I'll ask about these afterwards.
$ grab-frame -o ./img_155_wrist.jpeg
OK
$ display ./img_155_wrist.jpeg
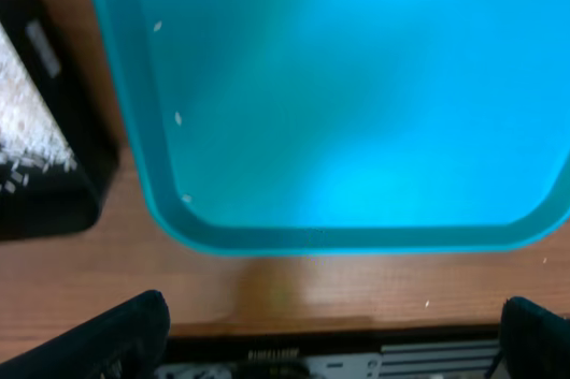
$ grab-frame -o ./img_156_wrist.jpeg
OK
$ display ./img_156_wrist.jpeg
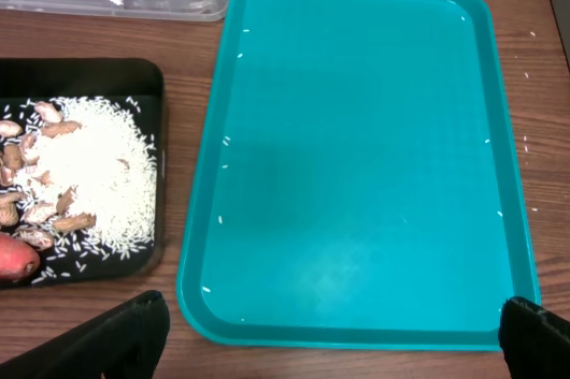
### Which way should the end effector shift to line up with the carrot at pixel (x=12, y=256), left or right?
Left.

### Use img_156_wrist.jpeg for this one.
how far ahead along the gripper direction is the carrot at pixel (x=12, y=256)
About 0.128 m.

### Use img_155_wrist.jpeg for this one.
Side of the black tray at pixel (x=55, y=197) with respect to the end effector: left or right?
From what I can see, left.

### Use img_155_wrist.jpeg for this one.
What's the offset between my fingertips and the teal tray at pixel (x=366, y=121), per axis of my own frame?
0.020 m right, 0.012 m up and 0.144 m forward.

